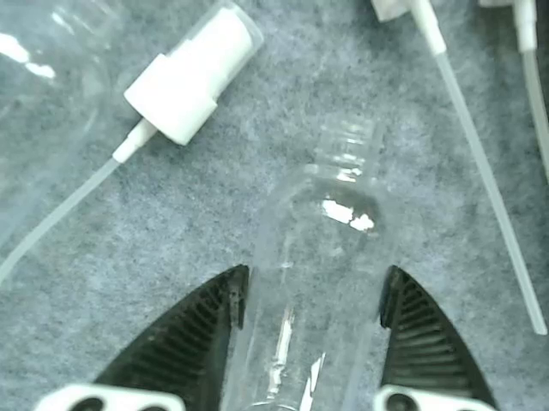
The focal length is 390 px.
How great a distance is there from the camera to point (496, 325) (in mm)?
142

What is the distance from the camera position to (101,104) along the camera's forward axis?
0.419ft

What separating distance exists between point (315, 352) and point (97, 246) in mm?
85

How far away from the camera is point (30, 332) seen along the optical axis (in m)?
0.142

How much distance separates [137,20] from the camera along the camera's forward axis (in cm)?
12.3

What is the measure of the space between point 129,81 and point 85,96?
1.5 cm

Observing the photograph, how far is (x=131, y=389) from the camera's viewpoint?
0.248 ft

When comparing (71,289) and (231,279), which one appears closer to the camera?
(231,279)

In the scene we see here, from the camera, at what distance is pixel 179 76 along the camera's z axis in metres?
0.110

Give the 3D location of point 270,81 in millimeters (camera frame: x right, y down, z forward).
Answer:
(-4, -41, 127)

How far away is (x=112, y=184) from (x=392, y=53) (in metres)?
0.103

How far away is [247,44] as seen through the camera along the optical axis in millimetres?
115

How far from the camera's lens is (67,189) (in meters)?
0.133

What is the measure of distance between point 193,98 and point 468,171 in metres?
0.093

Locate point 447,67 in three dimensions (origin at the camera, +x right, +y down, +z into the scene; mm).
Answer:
(49, -42, 118)

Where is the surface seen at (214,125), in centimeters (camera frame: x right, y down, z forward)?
(-2.3, -2.7, 12.9)

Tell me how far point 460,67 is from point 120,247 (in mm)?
129

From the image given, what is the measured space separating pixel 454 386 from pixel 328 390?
2.58 inches

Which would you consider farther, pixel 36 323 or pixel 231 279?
pixel 36 323

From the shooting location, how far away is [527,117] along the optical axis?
0.128 m
